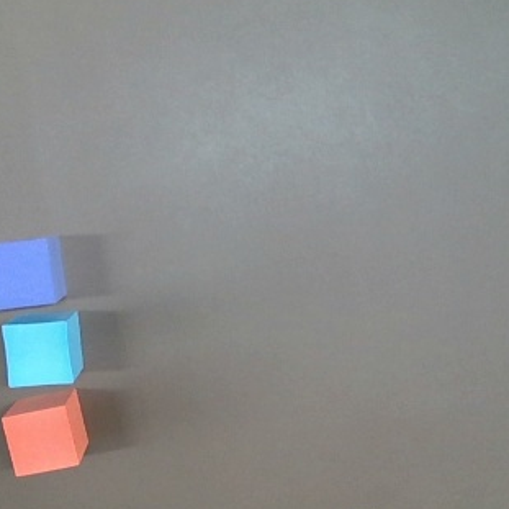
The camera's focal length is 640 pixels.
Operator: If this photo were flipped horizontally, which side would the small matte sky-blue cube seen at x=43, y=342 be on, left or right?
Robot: right
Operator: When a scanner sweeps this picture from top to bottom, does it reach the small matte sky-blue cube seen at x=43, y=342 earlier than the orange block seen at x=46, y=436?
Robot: yes
